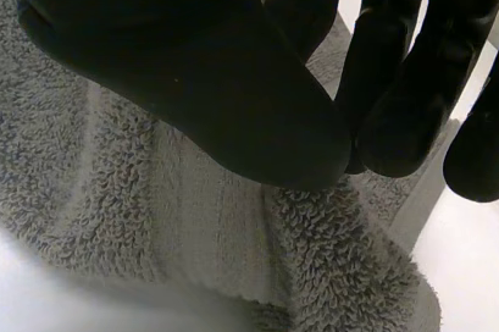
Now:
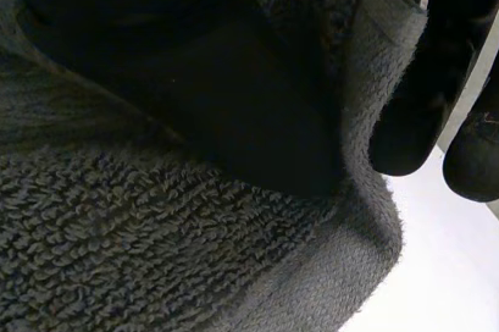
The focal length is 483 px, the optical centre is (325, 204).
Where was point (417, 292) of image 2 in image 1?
out of view
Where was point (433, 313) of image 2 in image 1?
out of view
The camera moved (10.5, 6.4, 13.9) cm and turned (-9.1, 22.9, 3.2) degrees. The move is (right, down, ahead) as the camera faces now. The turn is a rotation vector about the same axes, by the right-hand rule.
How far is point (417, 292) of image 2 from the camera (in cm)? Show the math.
Same point in image 1: out of view, so can't triangulate
Depth by eye ≈ 28.2 cm
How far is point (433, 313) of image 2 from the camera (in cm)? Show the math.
Same point in image 1: out of view, so can't triangulate
Depth by eye ≈ 28.1 cm
